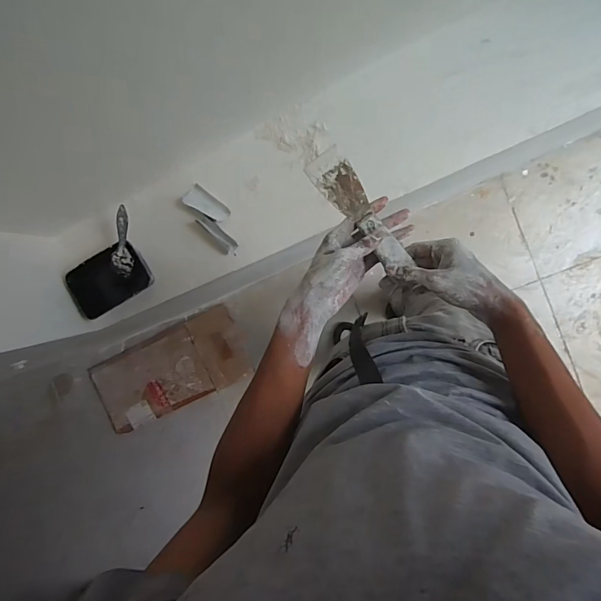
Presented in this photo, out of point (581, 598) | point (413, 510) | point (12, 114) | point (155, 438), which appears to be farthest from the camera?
point (155, 438)

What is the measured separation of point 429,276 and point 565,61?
68.5cm

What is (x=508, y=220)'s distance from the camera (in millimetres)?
1368

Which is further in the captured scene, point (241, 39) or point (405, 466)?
point (241, 39)

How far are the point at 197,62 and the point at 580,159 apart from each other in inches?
49.99

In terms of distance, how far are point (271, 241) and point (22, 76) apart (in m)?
0.549

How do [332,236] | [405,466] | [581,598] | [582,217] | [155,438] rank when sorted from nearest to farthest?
[581,598] → [405,466] → [332,236] → [582,217] → [155,438]

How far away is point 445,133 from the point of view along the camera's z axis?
33.78 inches

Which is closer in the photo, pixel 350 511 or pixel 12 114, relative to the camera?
pixel 350 511

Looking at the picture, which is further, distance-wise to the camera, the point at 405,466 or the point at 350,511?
the point at 405,466

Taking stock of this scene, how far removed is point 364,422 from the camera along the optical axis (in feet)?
1.284

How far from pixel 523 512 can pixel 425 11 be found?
97.7 cm

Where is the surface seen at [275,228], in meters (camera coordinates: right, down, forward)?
(-0.056, -0.161, 0.892)

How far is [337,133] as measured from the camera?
2.801 ft

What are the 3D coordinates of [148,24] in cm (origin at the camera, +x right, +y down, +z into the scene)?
(-31.6, -57.4, 83.0)

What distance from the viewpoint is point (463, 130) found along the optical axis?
33.41 inches

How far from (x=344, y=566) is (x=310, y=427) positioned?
21.9 centimetres

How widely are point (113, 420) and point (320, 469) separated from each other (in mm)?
1509

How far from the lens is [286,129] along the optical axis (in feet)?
2.776

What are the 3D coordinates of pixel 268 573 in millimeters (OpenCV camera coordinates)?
(-17, 150, 218)

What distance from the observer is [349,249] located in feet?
1.524

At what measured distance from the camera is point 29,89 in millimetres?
746

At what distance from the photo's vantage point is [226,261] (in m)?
0.911
